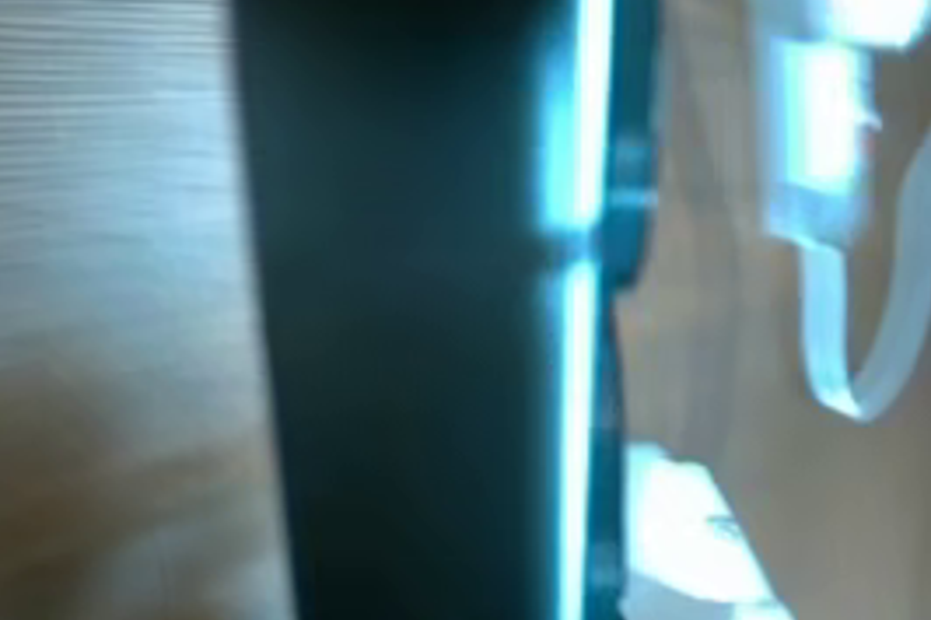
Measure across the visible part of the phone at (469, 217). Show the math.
Physical span ≈ 1.5 cm
Edges: (253, 217), (600, 217)
Apparent span = 600 − 253 = 347 px
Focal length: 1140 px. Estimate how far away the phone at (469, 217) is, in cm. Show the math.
Distance from the camera = focal length × physical span ÷ apparent span = 1140 × 1.5 ÷ 347 = 4.9 cm
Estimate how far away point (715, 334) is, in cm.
47.1
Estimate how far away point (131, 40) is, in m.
0.216
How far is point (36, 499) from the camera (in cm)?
21.1
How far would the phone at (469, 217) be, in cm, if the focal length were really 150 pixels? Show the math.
Distance from the camera = focal length × physical span ÷ apparent span = 150 × 1.5 ÷ 347 = 0.6 cm
